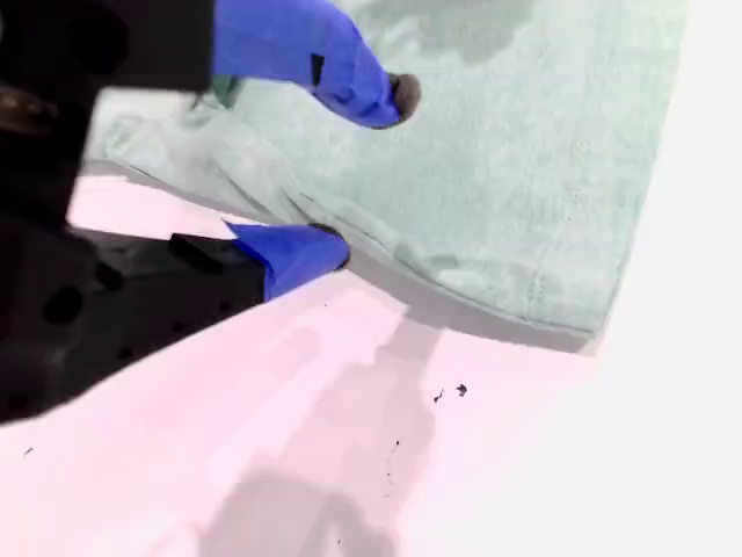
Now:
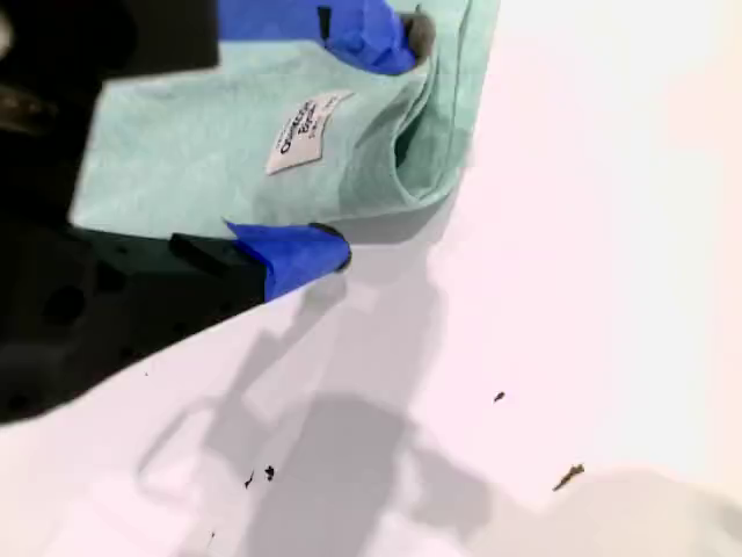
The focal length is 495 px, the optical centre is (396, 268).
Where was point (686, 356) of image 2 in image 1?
out of view
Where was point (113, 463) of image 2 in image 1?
[273, 392]
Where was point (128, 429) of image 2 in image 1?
[292, 362]
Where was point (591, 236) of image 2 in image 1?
out of view
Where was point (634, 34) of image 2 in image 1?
out of view
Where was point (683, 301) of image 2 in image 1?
out of view
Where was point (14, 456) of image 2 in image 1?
[158, 387]
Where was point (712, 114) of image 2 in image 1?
out of view
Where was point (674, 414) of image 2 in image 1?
out of view
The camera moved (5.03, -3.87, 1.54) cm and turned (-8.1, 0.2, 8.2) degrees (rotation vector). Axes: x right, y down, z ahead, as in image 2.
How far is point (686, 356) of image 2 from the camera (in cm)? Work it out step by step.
In image 1: out of view, so can't triangulate
Depth by eye ≈ 9.3 cm
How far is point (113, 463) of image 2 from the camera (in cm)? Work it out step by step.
In image 1: (273, 392)
Lens distortion: too large to triangulate
Depth by eye ≈ 15.6 cm
